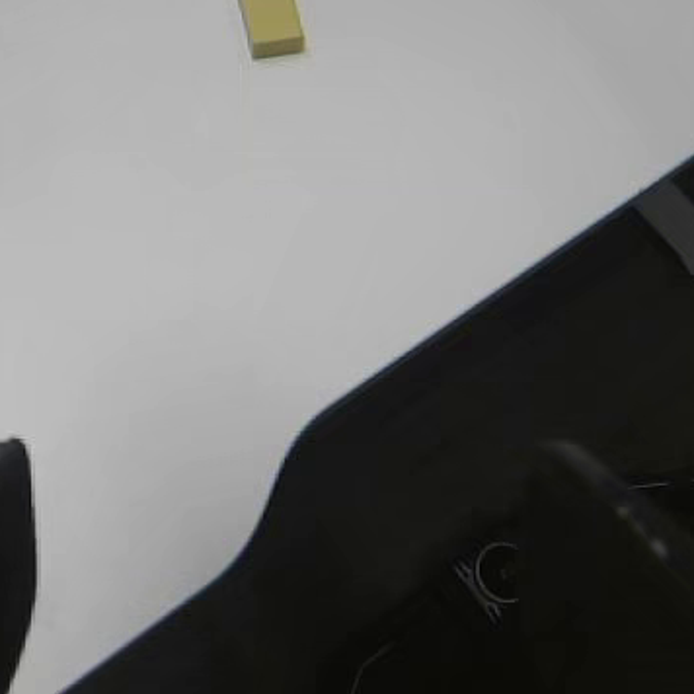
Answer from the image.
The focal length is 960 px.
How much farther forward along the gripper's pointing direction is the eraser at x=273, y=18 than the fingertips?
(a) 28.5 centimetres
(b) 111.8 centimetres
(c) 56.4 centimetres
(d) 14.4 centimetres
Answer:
(a) 28.5 centimetres
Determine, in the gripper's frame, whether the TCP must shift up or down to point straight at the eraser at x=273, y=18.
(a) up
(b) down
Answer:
(a) up
